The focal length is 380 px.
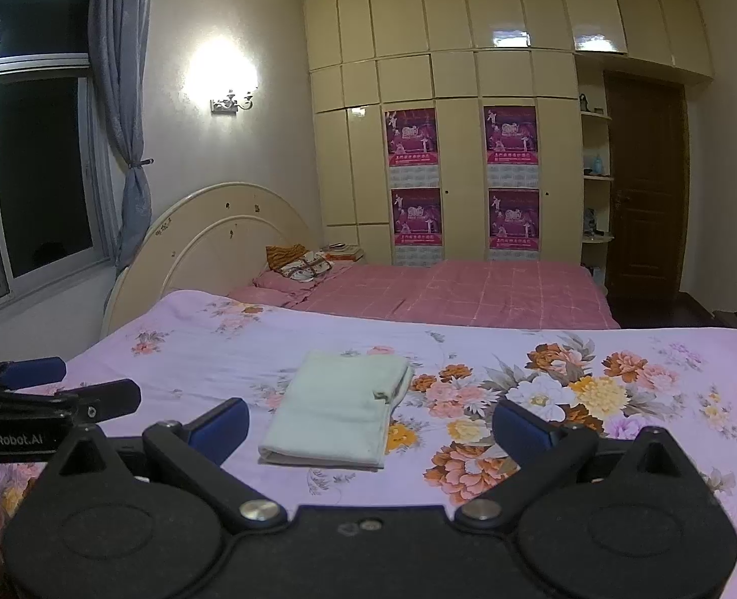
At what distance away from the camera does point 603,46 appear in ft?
6.027

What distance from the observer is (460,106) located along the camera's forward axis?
7.992 ft

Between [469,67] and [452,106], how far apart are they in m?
0.343

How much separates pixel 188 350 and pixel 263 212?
1.592m

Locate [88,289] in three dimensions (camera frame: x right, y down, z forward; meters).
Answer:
(-1.165, -0.054, 1.246)

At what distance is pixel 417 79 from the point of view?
2.447 m

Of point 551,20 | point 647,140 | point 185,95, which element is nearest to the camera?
point 185,95

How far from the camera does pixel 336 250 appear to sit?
2999 mm

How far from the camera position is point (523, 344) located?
2.463ft

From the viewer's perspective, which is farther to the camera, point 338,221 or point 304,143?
point 338,221

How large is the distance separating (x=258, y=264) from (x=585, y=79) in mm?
2870

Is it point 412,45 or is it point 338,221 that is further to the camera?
point 338,221

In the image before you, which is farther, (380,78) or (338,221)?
(338,221)

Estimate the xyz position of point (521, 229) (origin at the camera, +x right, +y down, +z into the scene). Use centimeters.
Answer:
(114.8, -53.6, 262.7)

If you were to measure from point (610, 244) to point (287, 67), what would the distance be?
296.4cm

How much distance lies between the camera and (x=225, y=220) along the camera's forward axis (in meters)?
1.937

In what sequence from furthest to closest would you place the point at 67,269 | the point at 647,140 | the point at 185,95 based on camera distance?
the point at 647,140
the point at 185,95
the point at 67,269

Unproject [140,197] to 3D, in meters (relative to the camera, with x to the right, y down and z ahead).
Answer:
(-0.957, -0.438, 1.330)

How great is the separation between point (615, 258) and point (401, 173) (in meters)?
1.985

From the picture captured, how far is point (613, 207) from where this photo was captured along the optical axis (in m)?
2.627

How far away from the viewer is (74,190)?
3.708 ft

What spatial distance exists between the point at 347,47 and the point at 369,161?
38.86 inches

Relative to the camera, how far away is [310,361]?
0.727 m
